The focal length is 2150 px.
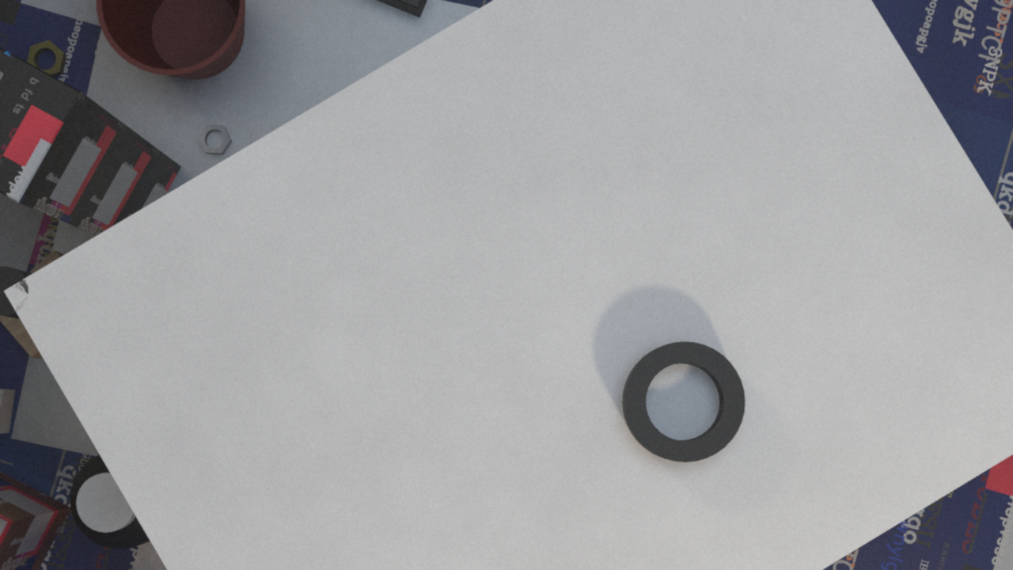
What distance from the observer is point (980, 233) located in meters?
0.905

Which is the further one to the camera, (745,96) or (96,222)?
(96,222)

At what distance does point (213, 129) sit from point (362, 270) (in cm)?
34.8

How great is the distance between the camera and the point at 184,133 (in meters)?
1.233

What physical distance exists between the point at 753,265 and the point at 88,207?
352 millimetres

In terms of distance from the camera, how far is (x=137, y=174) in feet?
3.716

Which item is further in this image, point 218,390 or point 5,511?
point 5,511

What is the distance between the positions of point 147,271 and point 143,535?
0.863ft

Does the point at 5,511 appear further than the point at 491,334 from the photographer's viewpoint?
Yes

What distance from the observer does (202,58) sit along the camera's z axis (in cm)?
123.1

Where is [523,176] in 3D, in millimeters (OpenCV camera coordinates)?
(7, -46, 906)

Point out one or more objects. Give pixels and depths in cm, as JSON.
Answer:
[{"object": "nut", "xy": [44, 47], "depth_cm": 122.6}]

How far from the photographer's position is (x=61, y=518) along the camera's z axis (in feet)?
3.956

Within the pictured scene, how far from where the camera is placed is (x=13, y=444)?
122.3cm

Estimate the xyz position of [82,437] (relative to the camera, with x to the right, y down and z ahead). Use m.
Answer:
(-0.241, 0.087, 1.223)

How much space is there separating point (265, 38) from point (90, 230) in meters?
0.194

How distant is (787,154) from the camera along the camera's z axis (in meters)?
0.907

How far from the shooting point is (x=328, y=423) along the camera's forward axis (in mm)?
900
